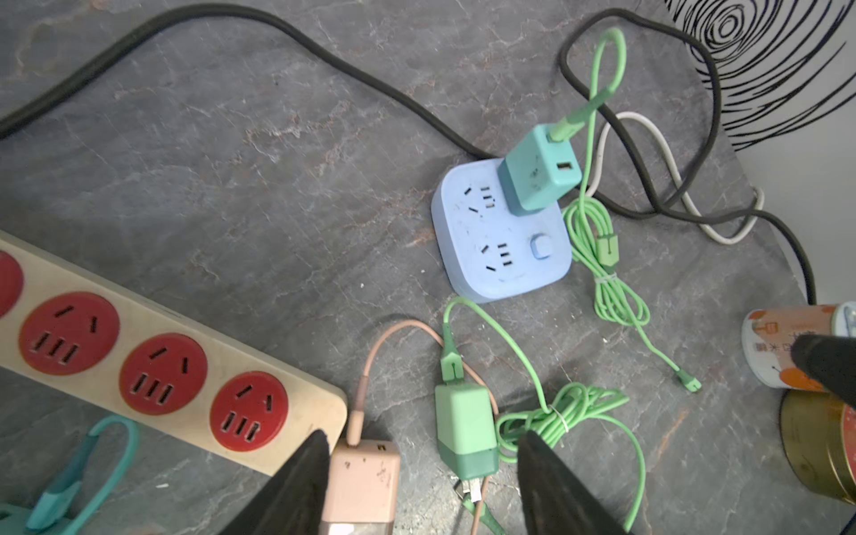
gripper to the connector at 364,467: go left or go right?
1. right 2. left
2
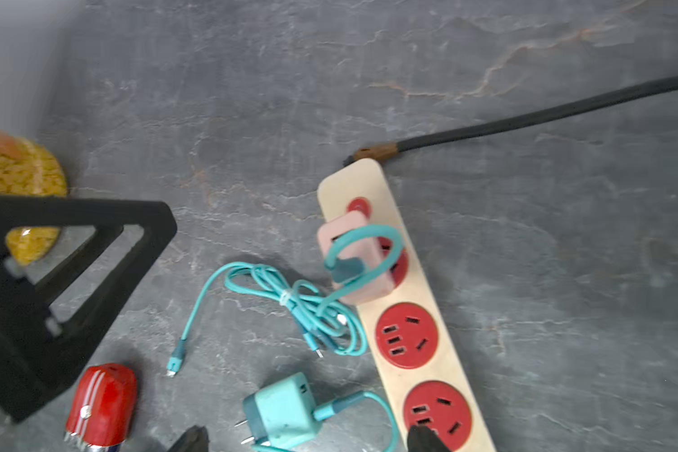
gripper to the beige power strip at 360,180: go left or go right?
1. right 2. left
1
